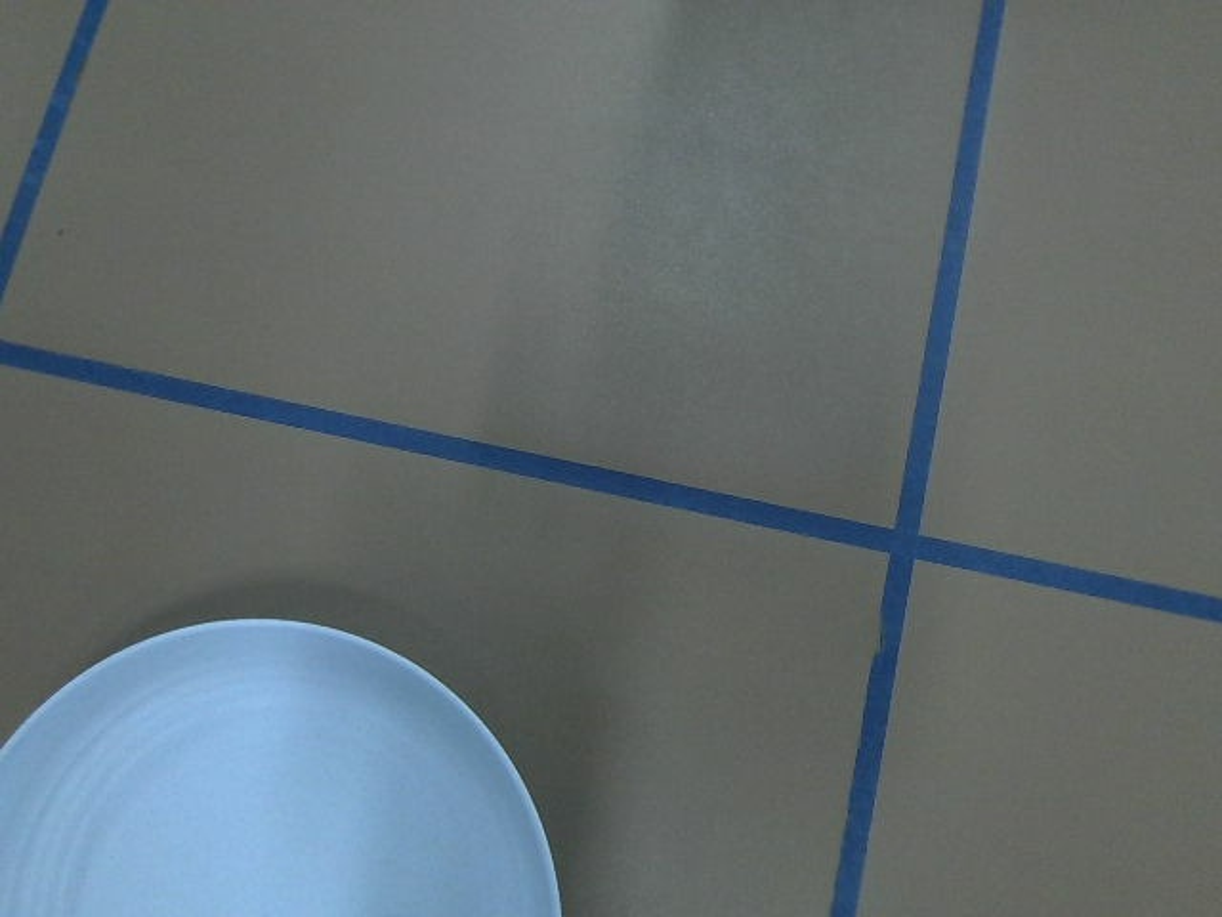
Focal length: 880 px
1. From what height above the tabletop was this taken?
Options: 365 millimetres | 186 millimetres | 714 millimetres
365 millimetres
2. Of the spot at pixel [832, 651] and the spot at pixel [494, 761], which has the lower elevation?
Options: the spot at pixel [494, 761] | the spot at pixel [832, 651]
the spot at pixel [832, 651]
